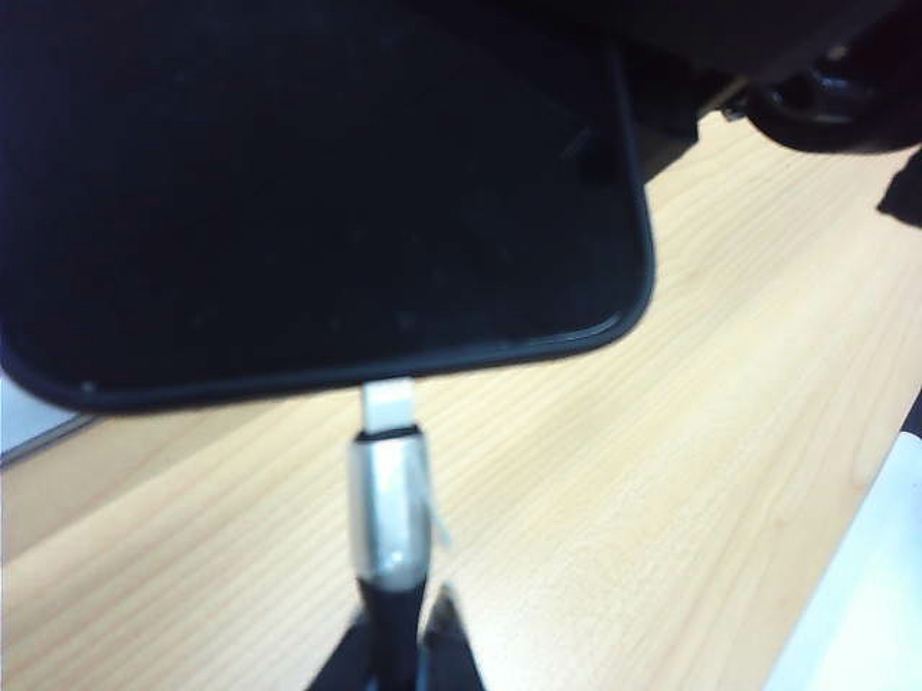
Shift the hand to face the phone: how much over and up or down in m? left by 0.015 metres / up by 0.057 metres
what is distance of the phone to the camera
Use m. 0.076 metres
